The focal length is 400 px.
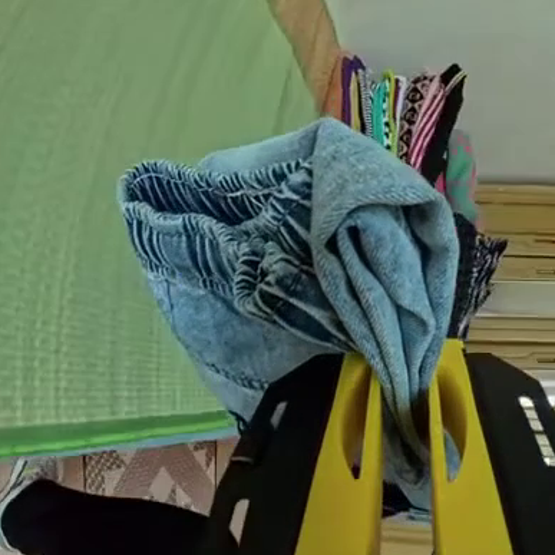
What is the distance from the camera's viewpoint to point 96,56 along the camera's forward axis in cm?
39.7

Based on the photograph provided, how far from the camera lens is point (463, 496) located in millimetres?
63

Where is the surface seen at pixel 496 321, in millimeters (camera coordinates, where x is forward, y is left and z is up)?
(1542, -927, -170)

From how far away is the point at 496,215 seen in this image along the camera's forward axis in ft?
5.349

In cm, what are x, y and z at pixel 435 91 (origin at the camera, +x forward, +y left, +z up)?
(97.4, -38.0, 51.1)

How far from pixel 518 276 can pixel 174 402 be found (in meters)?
1.559

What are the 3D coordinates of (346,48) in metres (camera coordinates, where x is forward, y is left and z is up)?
(1.114, -0.158, 0.683)

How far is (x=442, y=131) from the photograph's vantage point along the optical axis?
0.980 meters

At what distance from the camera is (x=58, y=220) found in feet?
1.209

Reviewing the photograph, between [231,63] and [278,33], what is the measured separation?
0.212 m

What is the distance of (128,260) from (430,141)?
808 millimetres

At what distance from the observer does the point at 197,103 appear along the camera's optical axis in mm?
564

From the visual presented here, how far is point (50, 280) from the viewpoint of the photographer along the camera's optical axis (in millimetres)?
360

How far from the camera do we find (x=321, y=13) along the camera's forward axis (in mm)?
961

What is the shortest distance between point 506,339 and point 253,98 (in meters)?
1.412

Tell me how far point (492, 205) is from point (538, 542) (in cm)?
188.0

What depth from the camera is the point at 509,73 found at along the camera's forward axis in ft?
3.458
